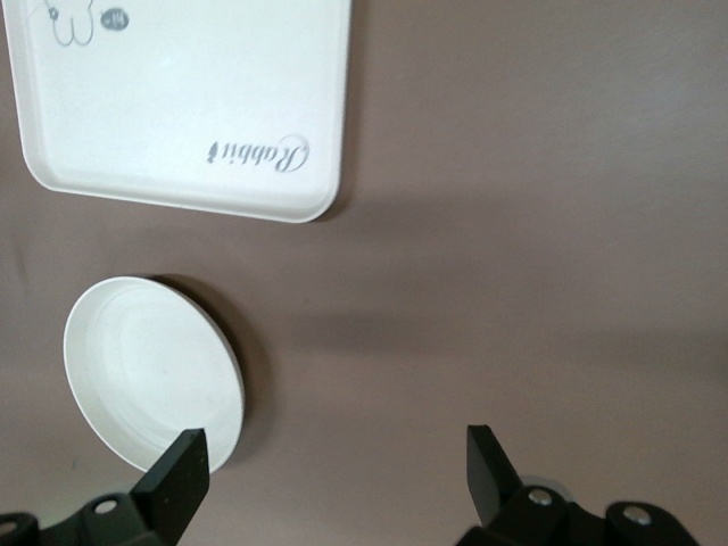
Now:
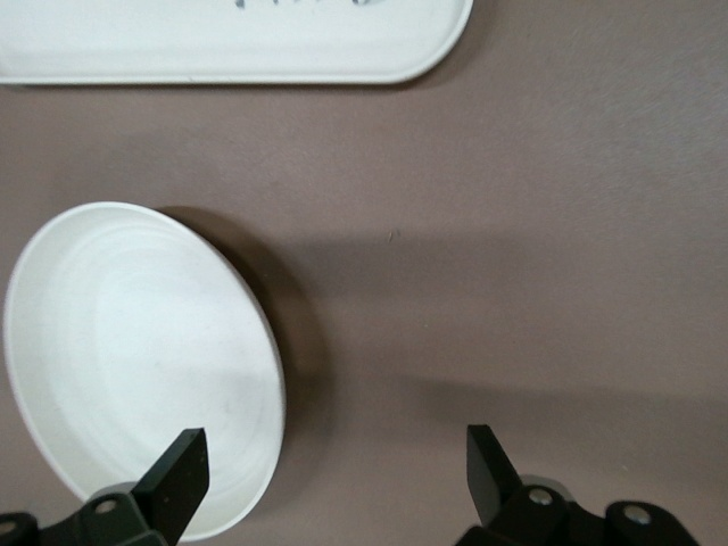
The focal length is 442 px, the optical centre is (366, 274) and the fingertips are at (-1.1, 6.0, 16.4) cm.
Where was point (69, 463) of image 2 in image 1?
[110, 433]
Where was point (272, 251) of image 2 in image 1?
[235, 307]
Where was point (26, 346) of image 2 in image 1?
[77, 359]
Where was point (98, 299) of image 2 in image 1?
[123, 330]
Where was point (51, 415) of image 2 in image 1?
[96, 403]
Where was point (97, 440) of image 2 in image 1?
[126, 419]
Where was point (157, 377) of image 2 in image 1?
[164, 380]
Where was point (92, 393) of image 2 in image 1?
[121, 388]
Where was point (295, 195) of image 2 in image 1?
[248, 274]
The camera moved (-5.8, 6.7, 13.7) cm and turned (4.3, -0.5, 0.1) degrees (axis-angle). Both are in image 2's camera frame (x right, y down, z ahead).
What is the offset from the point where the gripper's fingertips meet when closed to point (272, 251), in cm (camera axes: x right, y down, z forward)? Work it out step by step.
In image 1: (235, 307)
Lens distortion: small
Corrected for the turn = (235, 307) rotated by (-4.3, 0.5, -0.1) degrees = (238, 341)
Disparity in y = 341 - 251 = 90 px
Pixels from centre = 341 - 274 = 67 px
Depth = (focal length × move down - pixels from centre × move ahead) / disparity = (442 × 6.7 - 67 × 13.7) / 90 = (2961.4 - 917.9) / 90 = 2043.5 / 90 = 22.7 cm
Right of the camera = (x - centre x) × depth / focal length = (272 - 366) × 22.7 / 442 = -4.8 cm
Down from the camera = (y - centre y) × depth / focal length = (251 - 274) × 22.7 / 442 = -1.2 cm
Offset = (right, down, depth) - fingertips = (-4.8, -1.2, 22.7) - (-1.1, 6.0, 16.4) = (-3.7, -7.2, 6.3) cm
Is that point where the fingertips would close? no
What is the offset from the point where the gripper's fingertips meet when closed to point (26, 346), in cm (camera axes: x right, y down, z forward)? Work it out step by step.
In image 1: (77, 359)
Lens distortion: small
Corrected for the turn = (77, 359) rotated by (-4.3, 0.5, -0.1) degrees = (78, 394)
Disparity in x = 78 - 26 = 52 px
Pixels from centre = 78 - 366 = -288 px
Depth = (focal length × move right - pixels from centre × move ahead) / disparity = (442 × (-5.8) - (-288) × 13.7) / 52 = (-2563.6 - (-3945.6)) / 52 = 1382 / 52 = 26.6 cm
Right of the camera ≈ -20.7 cm
Down from the camera ≈ 4.4 cm
Offset = (right, down, depth) - fingertips = (-20.7, 4.4, 26.6) - (-1.1, 6.0, 16.4) = (-19.6, -1.6, 10.2) cm
Is that point where the fingertips would close? no
